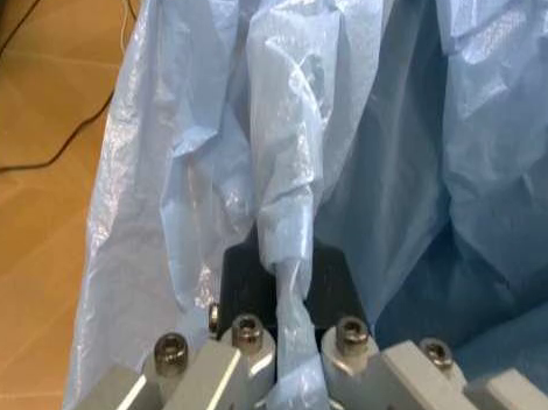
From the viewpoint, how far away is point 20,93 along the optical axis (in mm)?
1020

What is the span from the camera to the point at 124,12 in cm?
131.4

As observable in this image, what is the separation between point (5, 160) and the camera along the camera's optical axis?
90.9cm

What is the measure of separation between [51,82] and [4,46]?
0.179 metres

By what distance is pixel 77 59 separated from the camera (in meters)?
1.145

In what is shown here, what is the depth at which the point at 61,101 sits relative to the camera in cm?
104.7

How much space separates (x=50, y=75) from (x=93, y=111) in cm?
16.3

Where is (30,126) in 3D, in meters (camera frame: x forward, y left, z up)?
(0.979, 0.653, 0.159)

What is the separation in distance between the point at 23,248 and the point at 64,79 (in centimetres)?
44.9

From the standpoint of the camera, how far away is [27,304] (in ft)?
2.491

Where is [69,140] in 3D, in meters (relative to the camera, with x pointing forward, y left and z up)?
(0.994, 0.553, 0.131)

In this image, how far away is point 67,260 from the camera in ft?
2.733

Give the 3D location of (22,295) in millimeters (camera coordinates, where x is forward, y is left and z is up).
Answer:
(767, 541, -145)

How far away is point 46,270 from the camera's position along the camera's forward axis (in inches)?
31.75

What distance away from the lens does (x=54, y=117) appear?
3.334 feet
